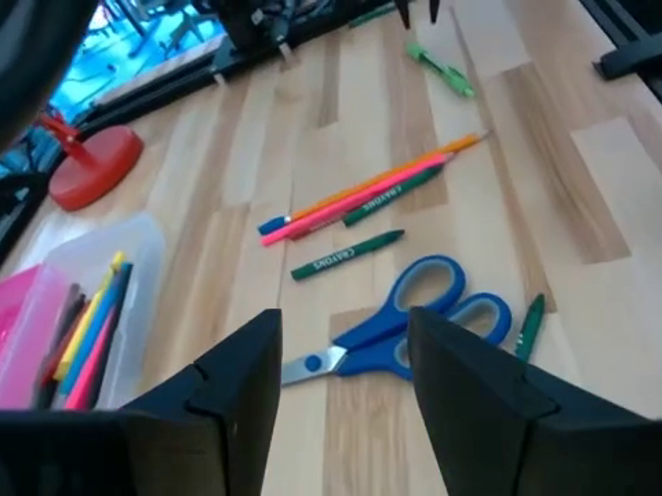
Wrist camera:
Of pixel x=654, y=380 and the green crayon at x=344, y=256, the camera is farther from the green crayon at x=344, y=256.
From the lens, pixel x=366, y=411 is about 25.1 cm away.
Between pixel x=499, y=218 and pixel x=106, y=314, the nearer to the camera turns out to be pixel x=499, y=218.
